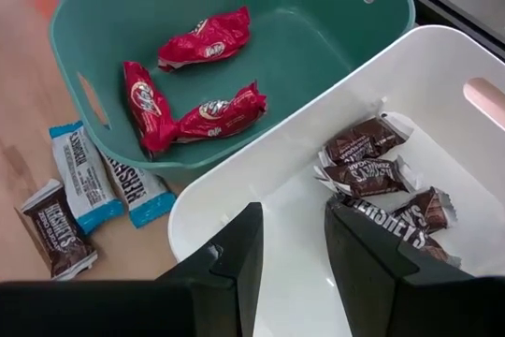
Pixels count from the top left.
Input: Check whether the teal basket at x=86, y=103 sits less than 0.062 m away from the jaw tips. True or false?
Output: False
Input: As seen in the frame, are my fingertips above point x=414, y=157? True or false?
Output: False
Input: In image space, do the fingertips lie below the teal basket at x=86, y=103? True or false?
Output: True
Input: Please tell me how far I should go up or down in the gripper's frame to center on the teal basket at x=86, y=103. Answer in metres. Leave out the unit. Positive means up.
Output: 0.030
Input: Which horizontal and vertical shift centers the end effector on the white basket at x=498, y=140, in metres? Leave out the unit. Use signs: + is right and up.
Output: (0.129, 0.005)
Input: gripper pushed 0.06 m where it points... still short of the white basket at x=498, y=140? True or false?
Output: True
